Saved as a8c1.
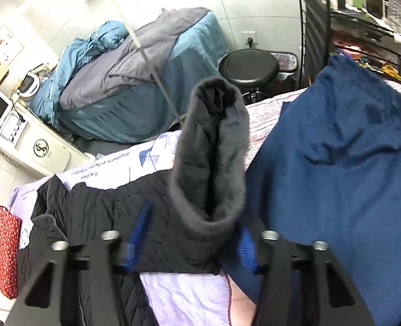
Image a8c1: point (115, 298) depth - 4.1 cm
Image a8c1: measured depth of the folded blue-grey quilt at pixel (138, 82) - 60.1 cm
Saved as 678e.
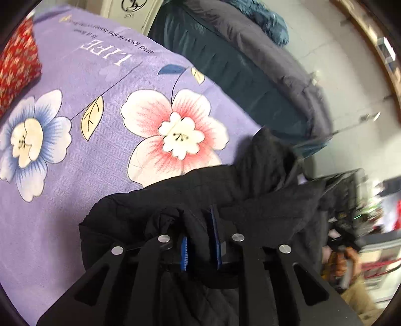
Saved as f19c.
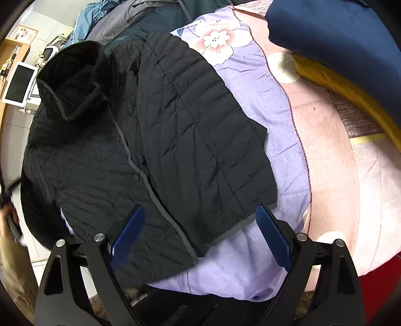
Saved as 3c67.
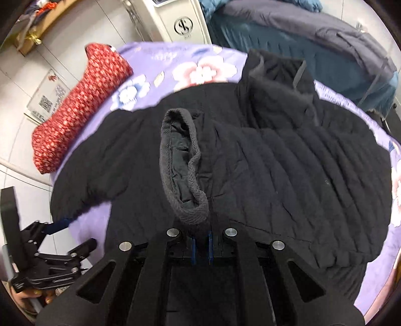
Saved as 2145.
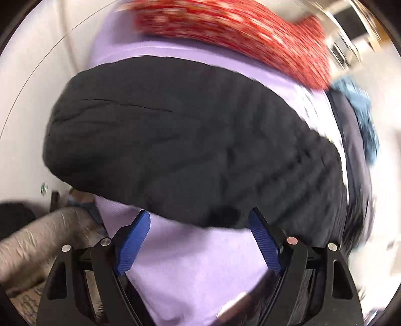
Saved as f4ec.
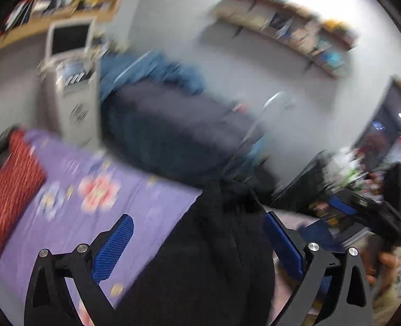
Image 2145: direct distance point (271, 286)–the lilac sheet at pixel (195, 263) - 16.0 cm
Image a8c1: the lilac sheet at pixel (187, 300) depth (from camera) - 24.0 cm
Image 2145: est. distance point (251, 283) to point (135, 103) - 26.9 cm
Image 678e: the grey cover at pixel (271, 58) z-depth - 54.0 cm
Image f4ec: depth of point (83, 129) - 103.7 cm
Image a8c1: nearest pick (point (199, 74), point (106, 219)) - point (106, 219)
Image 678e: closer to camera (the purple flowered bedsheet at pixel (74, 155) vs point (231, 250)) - point (231, 250)
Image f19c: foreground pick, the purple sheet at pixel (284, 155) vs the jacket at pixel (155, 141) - the purple sheet
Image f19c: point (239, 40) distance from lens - 24.2 cm
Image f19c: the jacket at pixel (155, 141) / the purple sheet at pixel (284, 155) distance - 20.8 cm
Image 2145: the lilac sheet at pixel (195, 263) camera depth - 14.8 cm
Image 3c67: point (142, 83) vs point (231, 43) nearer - point (142, 83)
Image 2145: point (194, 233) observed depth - 15.2 cm
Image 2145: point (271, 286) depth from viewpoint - 18.3 cm
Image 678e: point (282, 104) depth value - 62.4 cm
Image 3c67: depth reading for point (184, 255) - 6.6 cm
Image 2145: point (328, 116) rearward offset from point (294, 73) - 14.4 cm
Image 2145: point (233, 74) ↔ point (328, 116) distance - 46.5 cm
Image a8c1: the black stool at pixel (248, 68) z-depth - 74.3 cm
